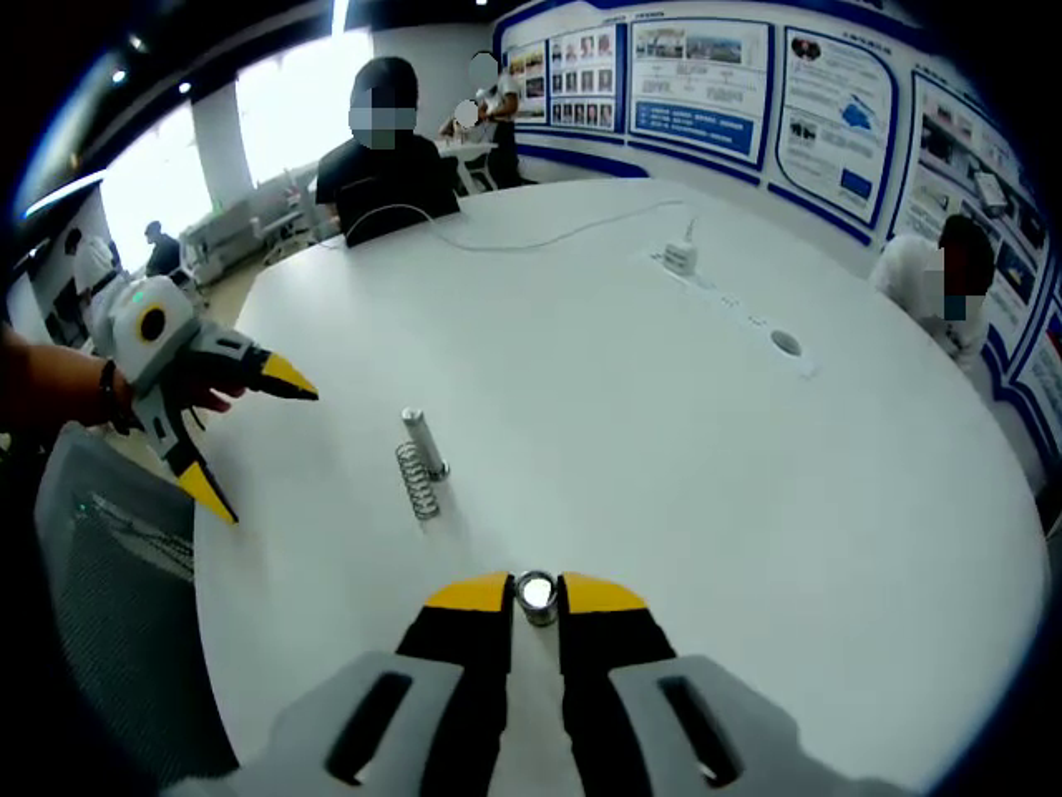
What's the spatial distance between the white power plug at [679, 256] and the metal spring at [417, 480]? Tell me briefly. My estimate is 37.9 cm.
